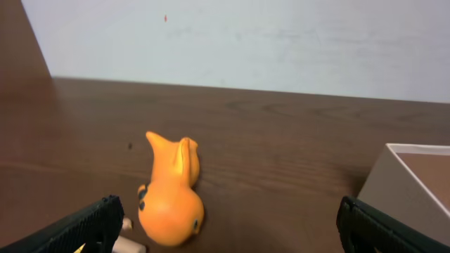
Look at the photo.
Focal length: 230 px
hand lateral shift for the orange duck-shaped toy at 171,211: 2.1in to the left
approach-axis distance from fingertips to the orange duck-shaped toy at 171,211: 3.5in
